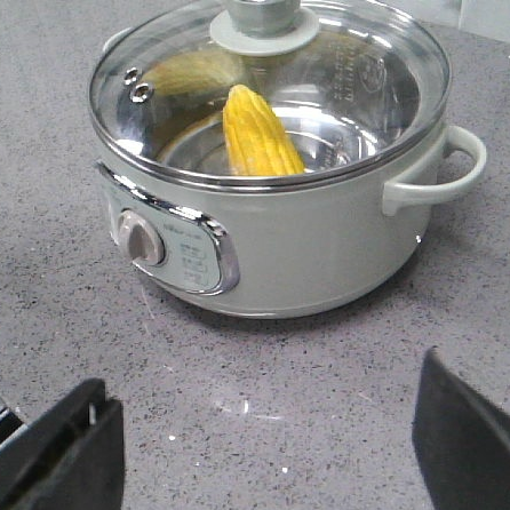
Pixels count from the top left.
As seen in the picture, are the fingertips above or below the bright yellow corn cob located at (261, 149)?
below
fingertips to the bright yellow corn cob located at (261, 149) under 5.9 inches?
nope
